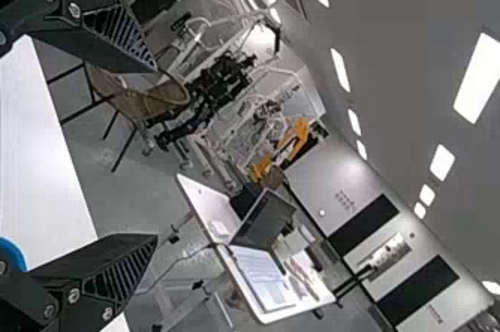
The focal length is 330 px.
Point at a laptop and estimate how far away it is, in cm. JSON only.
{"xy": [271, 211], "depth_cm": 121.2}
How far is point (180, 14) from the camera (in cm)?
508.6
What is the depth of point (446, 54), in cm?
302.8
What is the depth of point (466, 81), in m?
2.913
